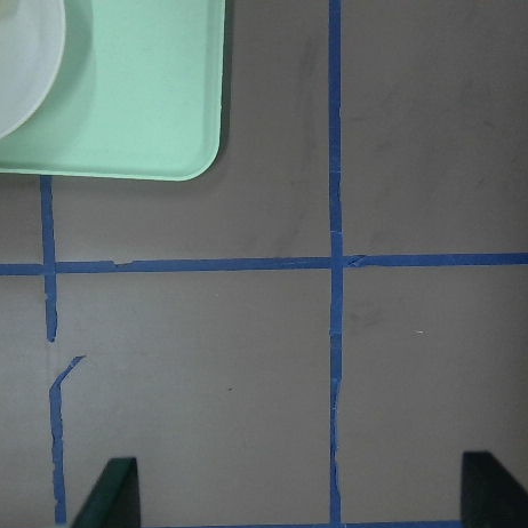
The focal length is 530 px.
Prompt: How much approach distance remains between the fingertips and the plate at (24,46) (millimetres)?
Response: Approx. 293mm.

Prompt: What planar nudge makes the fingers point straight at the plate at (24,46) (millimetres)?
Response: Left by 204mm, up by 216mm.

